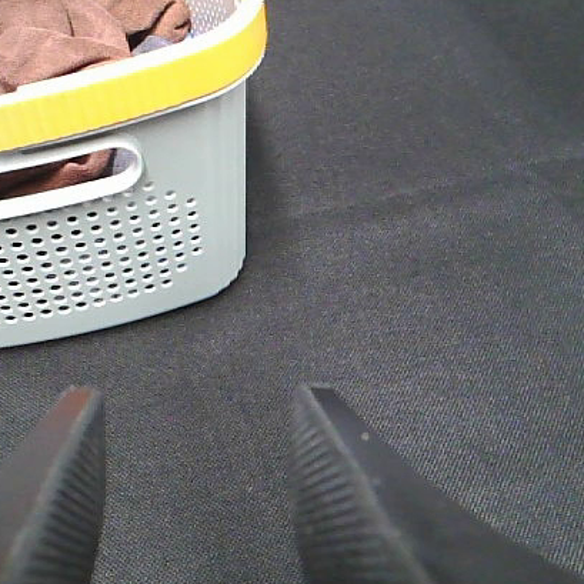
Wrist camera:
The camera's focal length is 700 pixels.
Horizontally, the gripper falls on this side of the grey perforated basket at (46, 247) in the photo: right
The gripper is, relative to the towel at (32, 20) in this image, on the right.
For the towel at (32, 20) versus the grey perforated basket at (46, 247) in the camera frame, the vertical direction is up.
